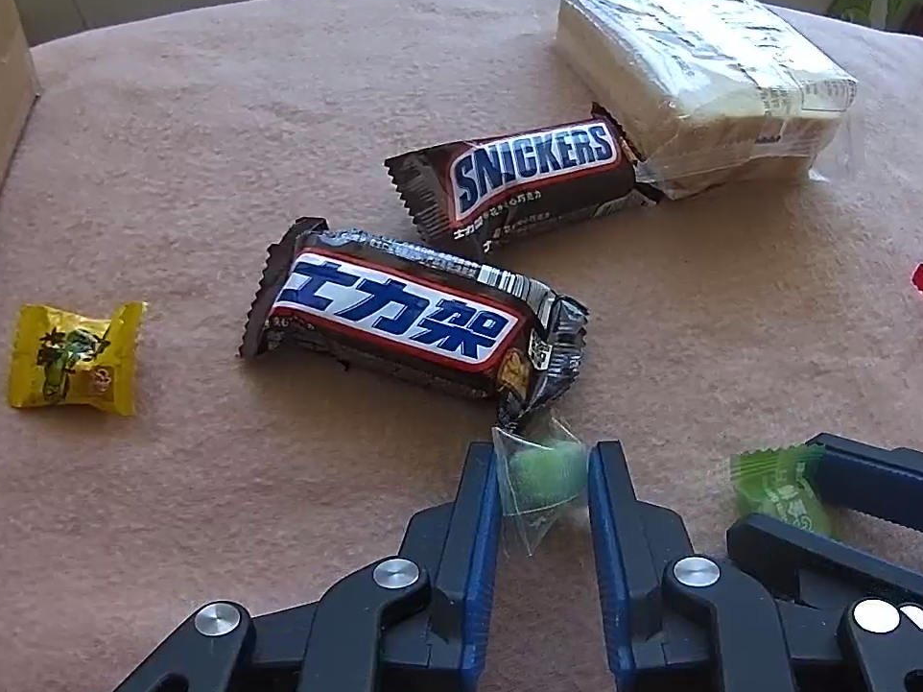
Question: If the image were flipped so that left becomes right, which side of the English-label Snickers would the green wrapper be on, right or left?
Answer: left

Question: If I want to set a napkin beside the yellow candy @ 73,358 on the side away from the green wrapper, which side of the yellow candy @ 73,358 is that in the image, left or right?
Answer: left

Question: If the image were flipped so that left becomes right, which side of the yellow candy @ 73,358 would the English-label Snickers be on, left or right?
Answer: left

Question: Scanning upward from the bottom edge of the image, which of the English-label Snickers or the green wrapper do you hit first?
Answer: the green wrapper

